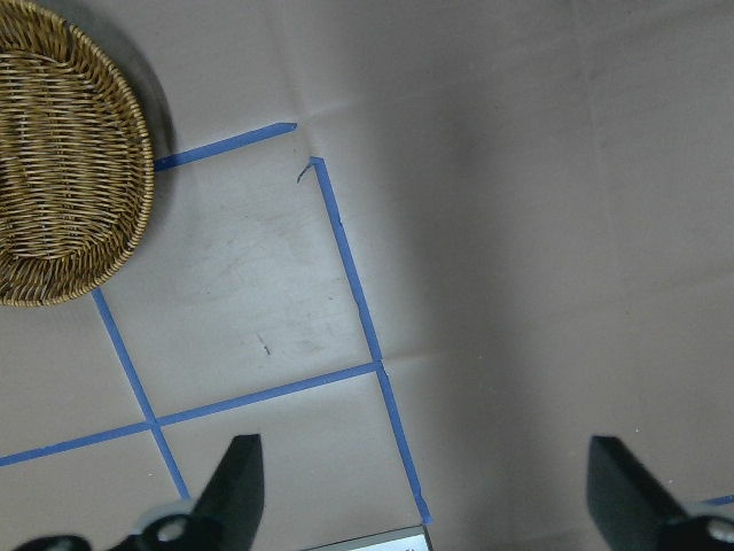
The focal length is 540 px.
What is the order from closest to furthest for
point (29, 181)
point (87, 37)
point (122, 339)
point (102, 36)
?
point (87, 37), point (102, 36), point (29, 181), point (122, 339)

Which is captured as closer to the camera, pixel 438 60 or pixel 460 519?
pixel 438 60

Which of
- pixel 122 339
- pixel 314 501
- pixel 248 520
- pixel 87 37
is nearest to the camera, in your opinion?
pixel 248 520

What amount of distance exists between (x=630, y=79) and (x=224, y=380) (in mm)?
464

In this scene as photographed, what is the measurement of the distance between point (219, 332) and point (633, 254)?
0.399m

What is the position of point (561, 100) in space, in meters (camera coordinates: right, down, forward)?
(0.157, -0.149, 0.456)

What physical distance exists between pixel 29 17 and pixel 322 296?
329 mm

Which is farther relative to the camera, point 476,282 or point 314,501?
point 314,501

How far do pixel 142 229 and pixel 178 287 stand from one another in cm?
7.5

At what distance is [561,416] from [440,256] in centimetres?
21.1

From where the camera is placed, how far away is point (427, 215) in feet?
1.597

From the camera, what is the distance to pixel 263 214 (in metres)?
0.488

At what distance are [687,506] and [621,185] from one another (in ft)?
1.189

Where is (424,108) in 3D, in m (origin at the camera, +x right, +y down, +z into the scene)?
(0.041, -0.142, 0.459)

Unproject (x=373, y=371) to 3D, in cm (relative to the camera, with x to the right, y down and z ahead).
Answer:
(-0.4, 9.6, 53.3)

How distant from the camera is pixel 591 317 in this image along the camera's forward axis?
1.688 feet

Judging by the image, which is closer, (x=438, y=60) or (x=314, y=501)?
(x=438, y=60)

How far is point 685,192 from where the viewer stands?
1.572ft

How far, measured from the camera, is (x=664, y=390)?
53.7 centimetres

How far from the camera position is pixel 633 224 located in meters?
0.488

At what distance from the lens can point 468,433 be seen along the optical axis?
0.552m

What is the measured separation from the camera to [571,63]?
44.7 centimetres

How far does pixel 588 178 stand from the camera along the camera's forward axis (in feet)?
1.560
